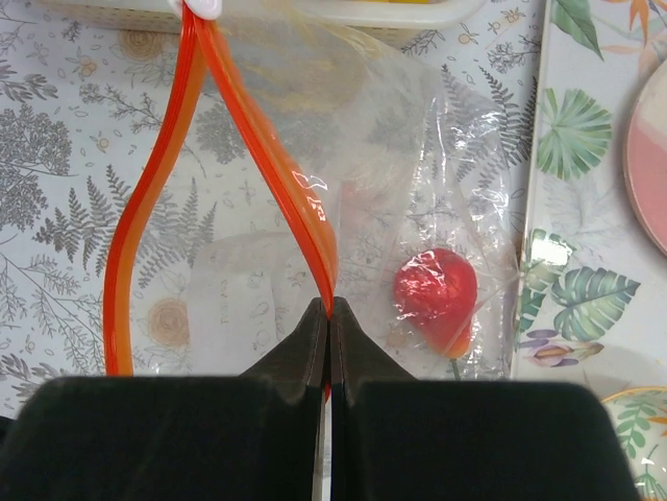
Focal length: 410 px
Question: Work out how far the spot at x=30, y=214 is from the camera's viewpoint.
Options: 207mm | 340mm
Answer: 340mm

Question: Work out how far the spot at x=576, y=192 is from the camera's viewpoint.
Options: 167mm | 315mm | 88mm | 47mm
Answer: 315mm

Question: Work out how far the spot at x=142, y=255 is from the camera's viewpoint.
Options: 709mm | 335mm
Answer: 335mm

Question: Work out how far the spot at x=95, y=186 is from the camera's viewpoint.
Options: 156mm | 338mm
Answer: 338mm

